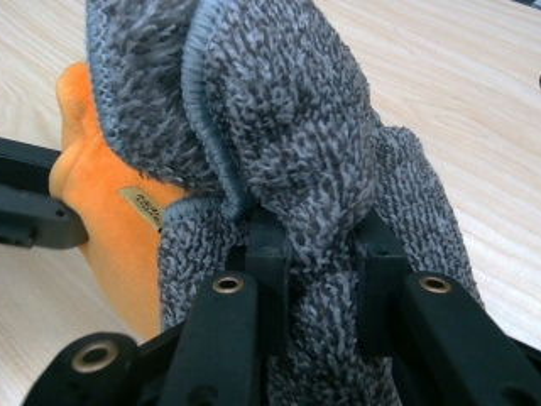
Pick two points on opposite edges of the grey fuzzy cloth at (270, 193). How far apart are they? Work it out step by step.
Physical span ≈ 7.5 cm
Edges: (164, 226), (419, 148)
Span in the image = √((419 - 164)² + (226 - 148)²) = 267 px
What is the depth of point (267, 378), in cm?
8.3
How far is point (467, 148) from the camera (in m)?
0.248
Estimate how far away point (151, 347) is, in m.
0.066
